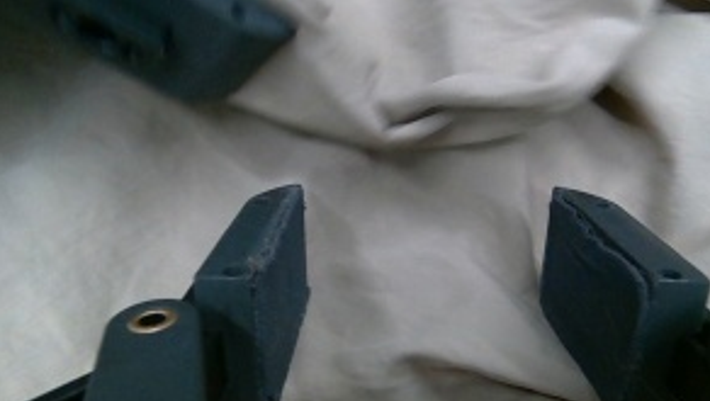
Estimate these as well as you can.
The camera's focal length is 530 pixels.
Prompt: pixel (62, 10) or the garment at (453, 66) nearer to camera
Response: pixel (62, 10)

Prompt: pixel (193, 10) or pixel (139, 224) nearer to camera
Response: pixel (193, 10)

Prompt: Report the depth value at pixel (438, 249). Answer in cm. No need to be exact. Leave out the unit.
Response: 10

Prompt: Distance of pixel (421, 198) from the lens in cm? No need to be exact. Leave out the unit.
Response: 10

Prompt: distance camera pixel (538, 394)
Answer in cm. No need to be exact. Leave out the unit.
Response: 8

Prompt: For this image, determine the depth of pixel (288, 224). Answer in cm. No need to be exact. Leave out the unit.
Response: 9

